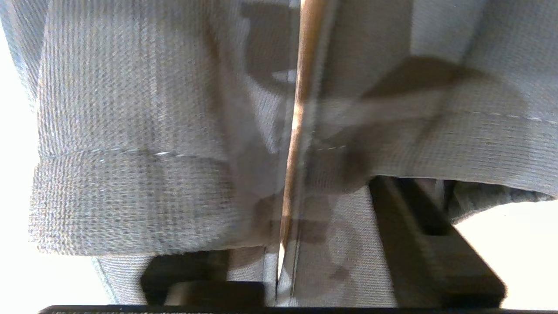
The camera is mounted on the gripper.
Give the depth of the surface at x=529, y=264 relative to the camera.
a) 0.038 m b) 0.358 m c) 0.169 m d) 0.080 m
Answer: c)
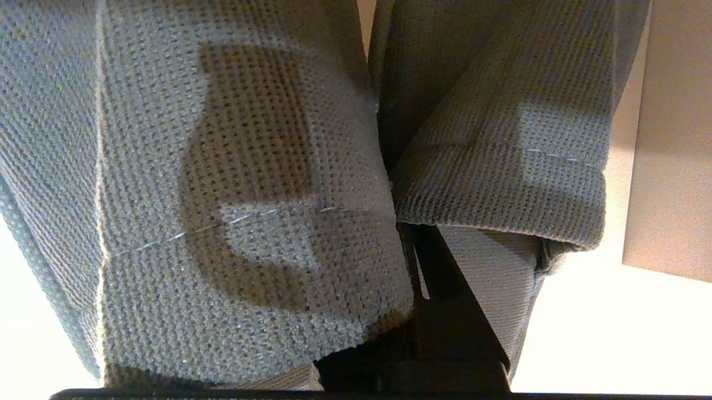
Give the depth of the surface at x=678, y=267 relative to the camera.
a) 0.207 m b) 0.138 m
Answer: a)
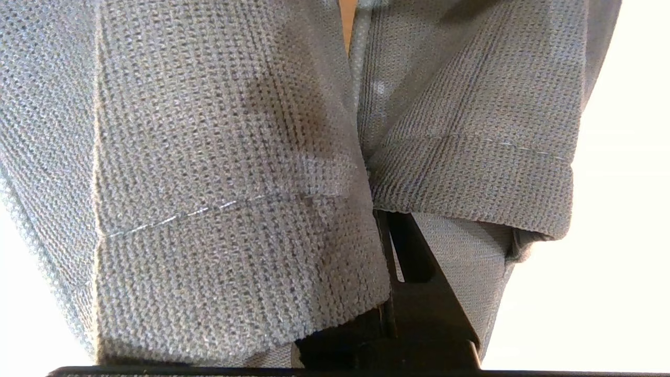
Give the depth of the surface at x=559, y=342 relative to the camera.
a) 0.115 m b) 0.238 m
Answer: b)
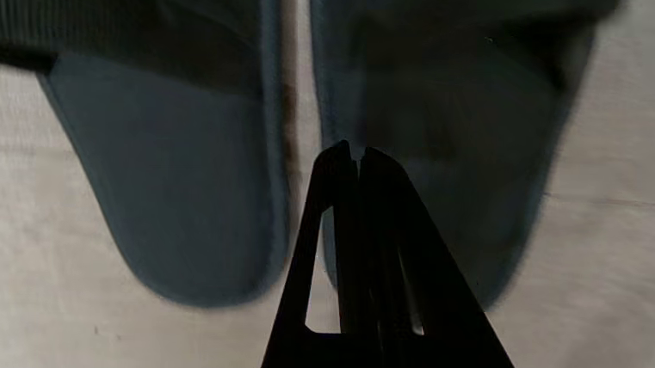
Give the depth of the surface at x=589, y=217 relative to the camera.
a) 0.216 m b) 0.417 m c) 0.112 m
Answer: a)
